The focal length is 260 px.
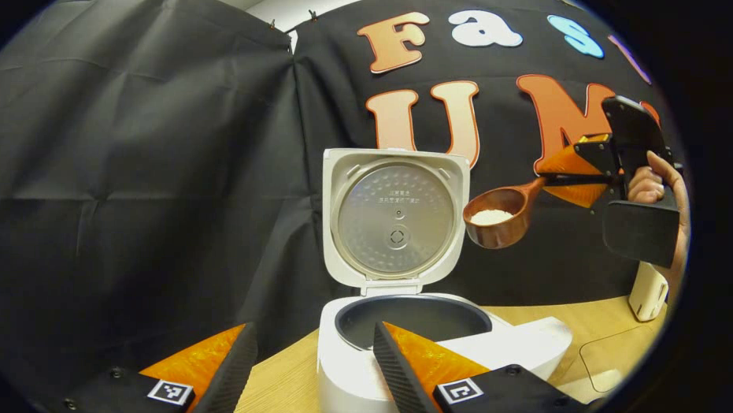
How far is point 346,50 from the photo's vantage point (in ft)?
2.66

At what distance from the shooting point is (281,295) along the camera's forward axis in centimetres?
69.5

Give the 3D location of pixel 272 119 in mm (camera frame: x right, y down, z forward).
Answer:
(-315, -355, 797)

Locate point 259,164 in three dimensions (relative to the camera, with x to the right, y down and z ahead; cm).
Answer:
(-32.9, -15.4, 72.5)

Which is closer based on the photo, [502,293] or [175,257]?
[175,257]

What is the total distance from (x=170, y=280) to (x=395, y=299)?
1.696ft

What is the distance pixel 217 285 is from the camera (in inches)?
21.71

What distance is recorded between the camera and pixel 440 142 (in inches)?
25.61

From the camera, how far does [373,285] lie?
40.7cm

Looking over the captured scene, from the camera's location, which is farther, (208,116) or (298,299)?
(298,299)

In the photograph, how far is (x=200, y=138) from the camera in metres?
0.55

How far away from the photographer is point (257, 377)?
260mm

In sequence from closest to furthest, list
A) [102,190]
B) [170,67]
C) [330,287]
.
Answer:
[102,190]
[170,67]
[330,287]

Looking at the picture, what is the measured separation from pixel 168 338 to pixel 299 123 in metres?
0.93

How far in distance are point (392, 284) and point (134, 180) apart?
60.4 cm

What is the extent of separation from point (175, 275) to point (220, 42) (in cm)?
89.9

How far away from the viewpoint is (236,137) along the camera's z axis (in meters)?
0.66

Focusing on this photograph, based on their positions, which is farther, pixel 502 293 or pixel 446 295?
pixel 502 293

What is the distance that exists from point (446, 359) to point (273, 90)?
1.00m

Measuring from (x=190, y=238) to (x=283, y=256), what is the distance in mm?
293

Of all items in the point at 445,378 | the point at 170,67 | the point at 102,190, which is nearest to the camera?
the point at 445,378

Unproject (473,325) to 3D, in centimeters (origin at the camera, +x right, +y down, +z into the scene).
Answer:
(15.1, 17.0, 27.9)

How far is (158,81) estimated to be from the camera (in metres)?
0.43
